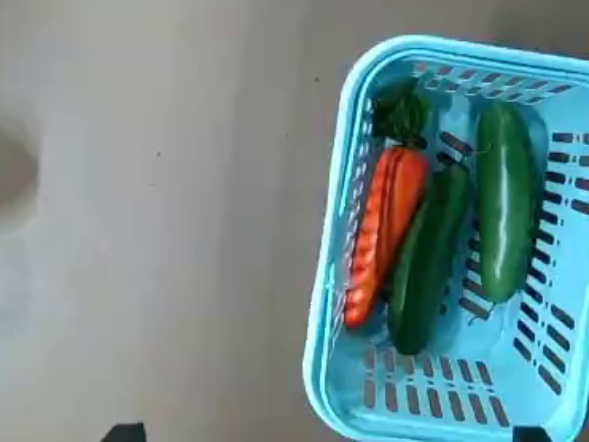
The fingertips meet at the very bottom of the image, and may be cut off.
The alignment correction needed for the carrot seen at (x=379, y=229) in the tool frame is 1.7 cm to the right and 0.0 cm up.
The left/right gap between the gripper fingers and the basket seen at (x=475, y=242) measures 10.4 cm to the right.
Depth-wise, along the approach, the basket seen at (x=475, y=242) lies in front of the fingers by 40.4 cm.
